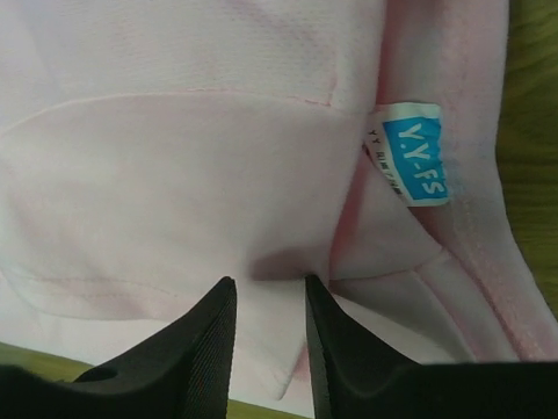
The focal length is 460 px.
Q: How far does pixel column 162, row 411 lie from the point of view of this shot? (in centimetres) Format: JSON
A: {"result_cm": 6.4}
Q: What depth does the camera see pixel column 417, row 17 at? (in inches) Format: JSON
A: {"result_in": 3.7}
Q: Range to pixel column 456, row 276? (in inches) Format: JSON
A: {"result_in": 4.8}
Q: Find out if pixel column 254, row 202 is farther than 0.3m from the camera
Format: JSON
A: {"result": false}
